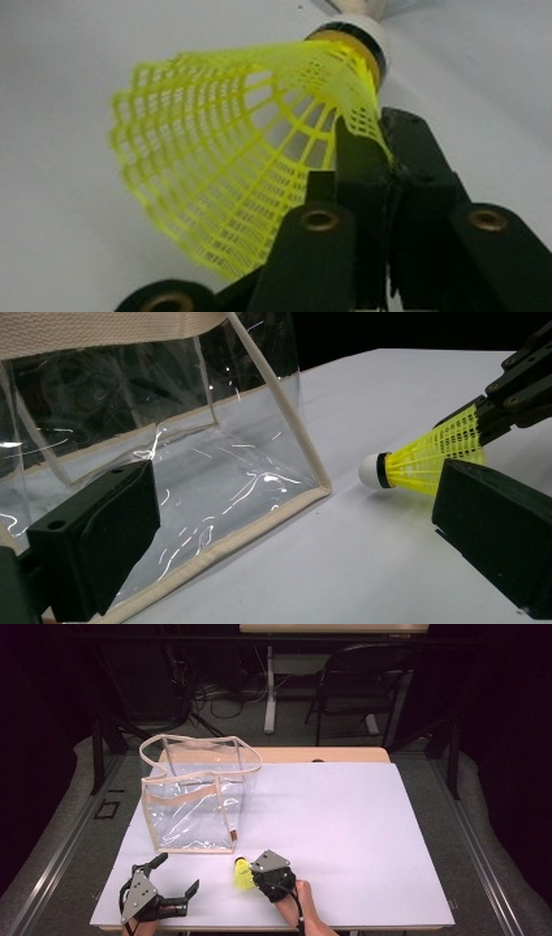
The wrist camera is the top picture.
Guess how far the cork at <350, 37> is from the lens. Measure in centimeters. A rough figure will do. 11 centimeters
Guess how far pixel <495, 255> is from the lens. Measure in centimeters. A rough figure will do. 6 centimeters
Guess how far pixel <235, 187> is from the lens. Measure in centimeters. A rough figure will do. 10 centimeters
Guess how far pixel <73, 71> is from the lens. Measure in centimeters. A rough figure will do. 17 centimeters
